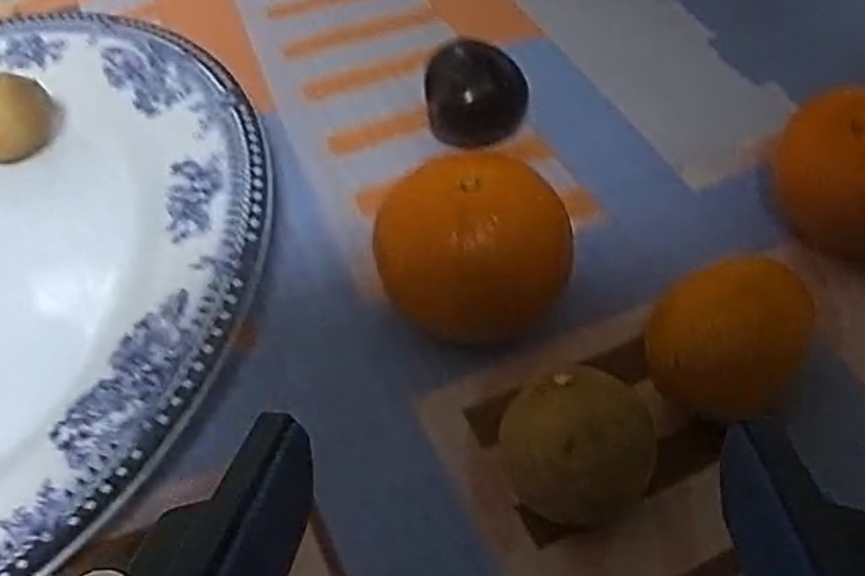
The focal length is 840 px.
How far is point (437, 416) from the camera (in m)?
0.160
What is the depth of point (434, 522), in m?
0.144
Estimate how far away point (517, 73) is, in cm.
21.4
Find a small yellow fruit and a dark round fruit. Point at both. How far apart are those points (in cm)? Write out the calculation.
Small yellow fruit: at (8, 119), depth ≈ 19.7 cm
Dark round fruit: at (475, 88), depth ≈ 20.5 cm
Offset in the image plane ≈ 12.9 cm
Depth offset = 20.5 − 19.7 = 0.8 cm
Distance = √(offset in the image plane² + depth offset²) = √(12.9² + 0.8²) = 12.9 cm
